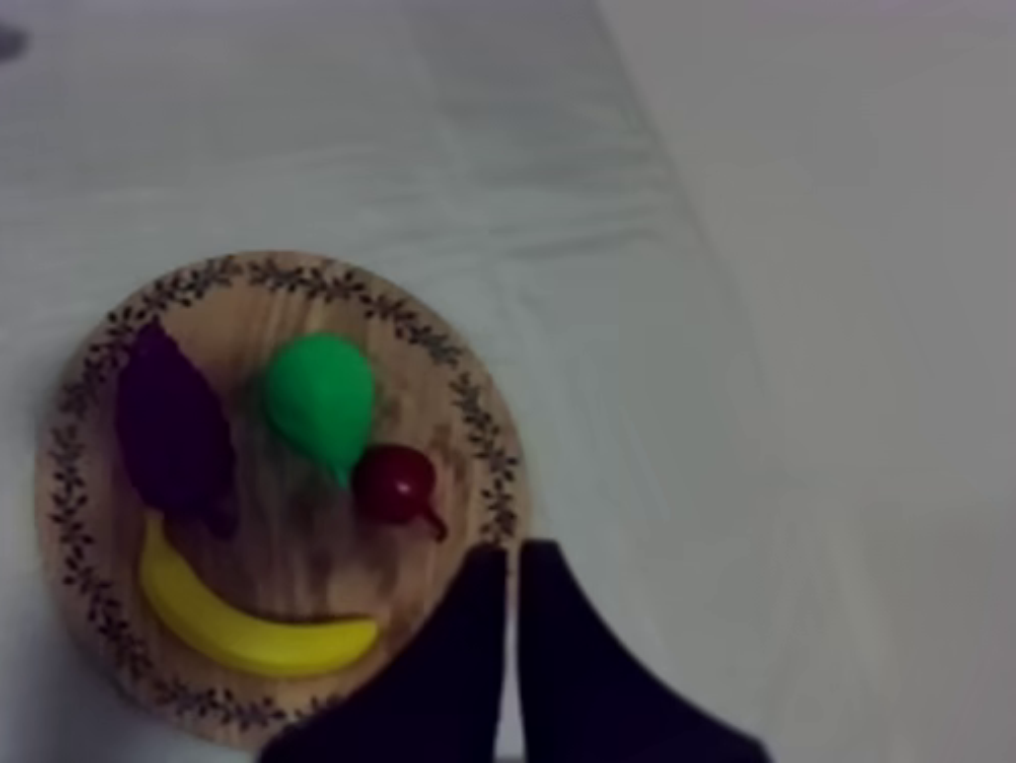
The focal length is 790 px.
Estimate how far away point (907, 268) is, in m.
0.557
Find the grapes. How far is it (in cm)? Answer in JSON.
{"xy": [175, 429], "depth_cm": 38.4}
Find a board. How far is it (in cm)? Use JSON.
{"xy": [276, 538], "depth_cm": 43.6}
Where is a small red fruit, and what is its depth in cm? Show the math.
Location: (394, 483)
Edge pixels: (393, 522), (415, 451)
Span in pixels = √((415 - 393)² + (522 - 451)²) = 74 px
Real span ≈ 4.4 cm
Distance = focal length × real span / span in pixels = 790 × 4.4 / 74 = 47.0 cm
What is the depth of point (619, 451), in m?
0.560
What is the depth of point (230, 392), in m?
0.451
